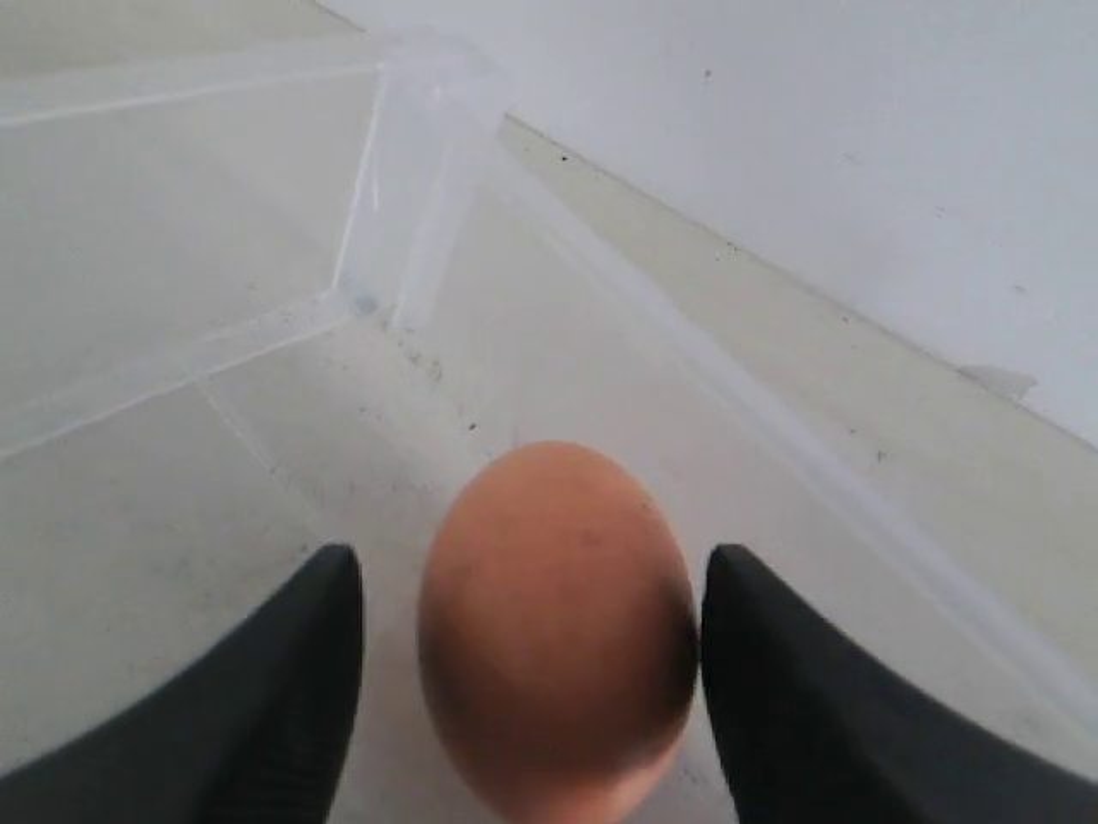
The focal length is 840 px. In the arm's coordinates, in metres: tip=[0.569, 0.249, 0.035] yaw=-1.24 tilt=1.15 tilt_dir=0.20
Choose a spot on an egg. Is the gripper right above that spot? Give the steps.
Egg: pixel (558, 653)
Spot straight below the gripper: (542, 600)
Offset right in the image: about 0.001 m
Offset up in the image: about -0.010 m
Image right, in the arm's axes = (cos(yaw), sin(yaw)) = (cos(-1.24), sin(-1.24)) = (0.325, -0.946)
Image up, in the arm's axes = (-sin(yaw), cos(yaw)) = (0.946, 0.325)
Move = offset right * image right + offset up * image up = 0.001 * (0.325, -0.946) + (-0.010) * (0.946, 0.325) = (-0.009, -0.004) m
Target = tip + move = (0.569, 0.249) + (-0.009, -0.004) = (0.560, 0.245) m
Distance to move = sqrt((-0.009)^2 + (-0.004)^2) = 0.010 m
Lined up (within 0.02 m)? 0.010 < 0.02, so yes
